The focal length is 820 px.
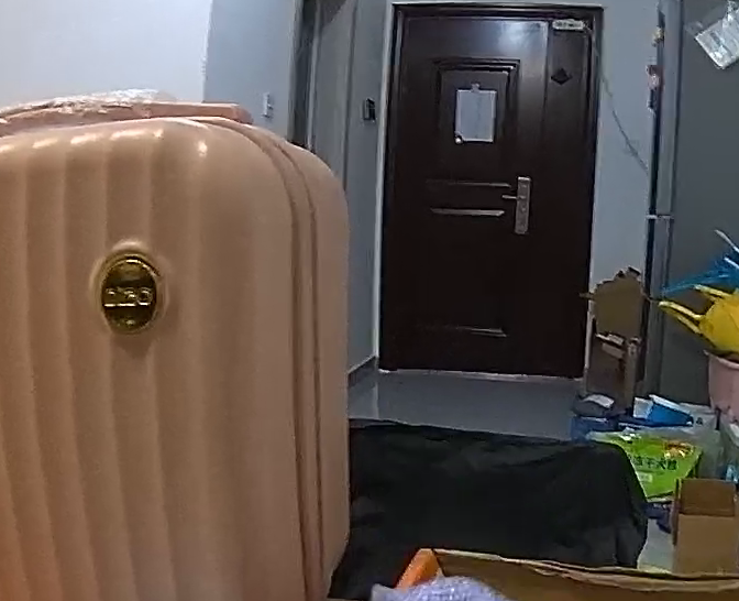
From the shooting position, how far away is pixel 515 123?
4.488 meters

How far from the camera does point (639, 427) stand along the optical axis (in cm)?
257.1

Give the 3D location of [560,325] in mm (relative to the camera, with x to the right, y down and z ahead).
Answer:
(1065, 132, 4536)

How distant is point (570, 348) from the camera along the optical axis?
454.0 cm

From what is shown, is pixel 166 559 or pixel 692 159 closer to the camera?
pixel 166 559

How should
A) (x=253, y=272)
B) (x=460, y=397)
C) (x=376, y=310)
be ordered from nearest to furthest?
(x=253, y=272), (x=460, y=397), (x=376, y=310)

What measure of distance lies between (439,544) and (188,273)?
0.866m

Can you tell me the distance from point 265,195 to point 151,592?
0.493ft

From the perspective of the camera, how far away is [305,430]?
32.7 cm

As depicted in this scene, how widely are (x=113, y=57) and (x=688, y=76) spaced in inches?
75.86

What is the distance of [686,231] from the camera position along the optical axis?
2668mm

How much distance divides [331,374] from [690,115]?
2.601 m

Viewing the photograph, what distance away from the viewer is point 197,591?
0.285 m

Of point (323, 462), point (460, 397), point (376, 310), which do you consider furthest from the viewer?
point (376, 310)

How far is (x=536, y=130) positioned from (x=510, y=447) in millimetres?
3621

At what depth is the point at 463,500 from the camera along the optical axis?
1.073 meters

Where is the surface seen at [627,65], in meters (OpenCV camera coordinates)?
(1.351, -1.334, 4.273)

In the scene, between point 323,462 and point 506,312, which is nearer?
point 323,462

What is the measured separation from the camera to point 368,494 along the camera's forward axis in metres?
1.137

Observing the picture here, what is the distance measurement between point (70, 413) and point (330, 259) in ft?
0.427

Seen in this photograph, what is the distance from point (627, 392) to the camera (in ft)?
10.442

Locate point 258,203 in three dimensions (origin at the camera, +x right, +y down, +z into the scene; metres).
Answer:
(-0.039, -0.034, 0.286)

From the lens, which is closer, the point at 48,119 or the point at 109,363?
the point at 109,363
